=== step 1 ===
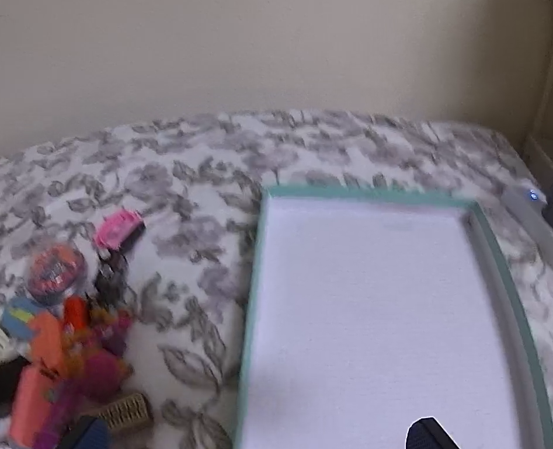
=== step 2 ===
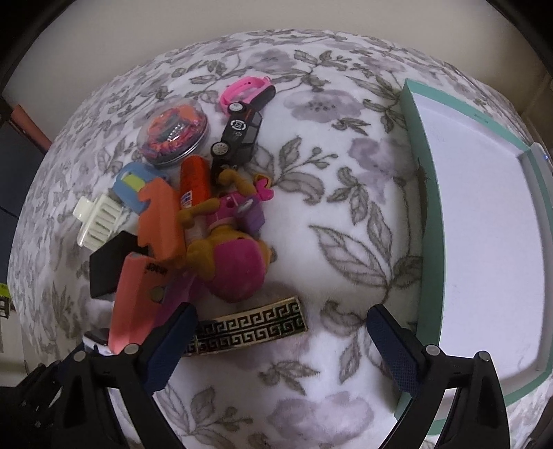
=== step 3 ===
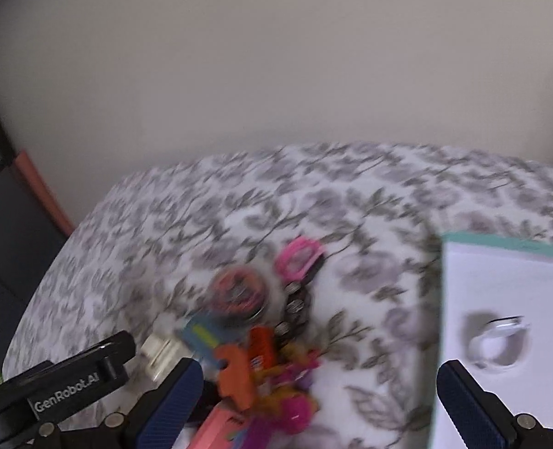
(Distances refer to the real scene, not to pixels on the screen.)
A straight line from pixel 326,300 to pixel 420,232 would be 14.5 centimeters long.
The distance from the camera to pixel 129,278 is 42.3 centimeters.
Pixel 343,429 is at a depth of 18.3 centimeters.
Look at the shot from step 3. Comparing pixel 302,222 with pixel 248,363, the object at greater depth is pixel 302,222.
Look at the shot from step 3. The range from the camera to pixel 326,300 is 28.4 centimeters.
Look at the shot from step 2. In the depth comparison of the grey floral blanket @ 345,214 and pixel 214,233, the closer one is pixel 214,233.
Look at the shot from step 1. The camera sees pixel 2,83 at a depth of 53.2 centimeters.
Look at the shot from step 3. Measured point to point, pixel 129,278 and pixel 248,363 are 28.8 centimeters apart.
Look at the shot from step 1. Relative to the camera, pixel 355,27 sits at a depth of 49.9 centimeters.
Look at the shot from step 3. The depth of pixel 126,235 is 53.1 centimeters.
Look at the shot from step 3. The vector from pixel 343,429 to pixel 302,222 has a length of 26.4 centimeters.
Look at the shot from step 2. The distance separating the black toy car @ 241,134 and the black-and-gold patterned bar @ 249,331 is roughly 12.7 centimeters.
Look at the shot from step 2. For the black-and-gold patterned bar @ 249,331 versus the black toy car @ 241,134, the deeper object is the black toy car.
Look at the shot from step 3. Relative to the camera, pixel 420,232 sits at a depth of 31.1 centimeters.
